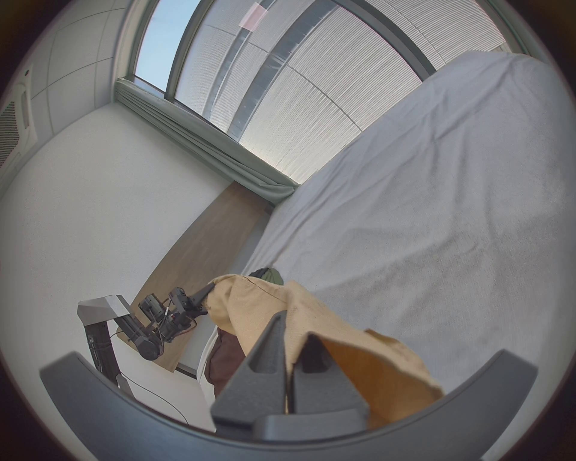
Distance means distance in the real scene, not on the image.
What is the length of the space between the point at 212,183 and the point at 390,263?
4.813 feet

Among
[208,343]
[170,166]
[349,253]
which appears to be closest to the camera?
[349,253]

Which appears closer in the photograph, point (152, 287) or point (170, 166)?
point (152, 287)

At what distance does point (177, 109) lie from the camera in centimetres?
95.8

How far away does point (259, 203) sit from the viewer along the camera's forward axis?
142.6 centimetres

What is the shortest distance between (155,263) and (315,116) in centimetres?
144.8

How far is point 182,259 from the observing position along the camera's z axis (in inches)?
34.43

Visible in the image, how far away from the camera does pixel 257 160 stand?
1.191 m

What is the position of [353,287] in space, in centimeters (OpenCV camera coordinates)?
(12.2, 10.6, 26.9)

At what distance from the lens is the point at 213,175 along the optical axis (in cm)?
135.6

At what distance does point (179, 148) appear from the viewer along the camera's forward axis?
1.247m

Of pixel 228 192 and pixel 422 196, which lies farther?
pixel 228 192

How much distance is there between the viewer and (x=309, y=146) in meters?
1.111

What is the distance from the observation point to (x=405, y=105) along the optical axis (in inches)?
19.90

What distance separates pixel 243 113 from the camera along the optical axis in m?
1.044

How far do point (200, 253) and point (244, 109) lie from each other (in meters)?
1.138

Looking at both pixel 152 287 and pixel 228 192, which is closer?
pixel 152 287

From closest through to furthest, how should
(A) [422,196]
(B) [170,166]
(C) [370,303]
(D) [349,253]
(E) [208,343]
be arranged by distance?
(C) [370,303] < (A) [422,196] < (D) [349,253] < (E) [208,343] < (B) [170,166]

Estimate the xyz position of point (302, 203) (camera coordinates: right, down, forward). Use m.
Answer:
(0.083, -0.153, 0.865)

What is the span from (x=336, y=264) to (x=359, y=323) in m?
0.151

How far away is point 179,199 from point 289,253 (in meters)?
1.032

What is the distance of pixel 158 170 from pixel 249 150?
0.810m

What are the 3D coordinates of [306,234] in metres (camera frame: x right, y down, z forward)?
(0.068, 0.013, 0.583)
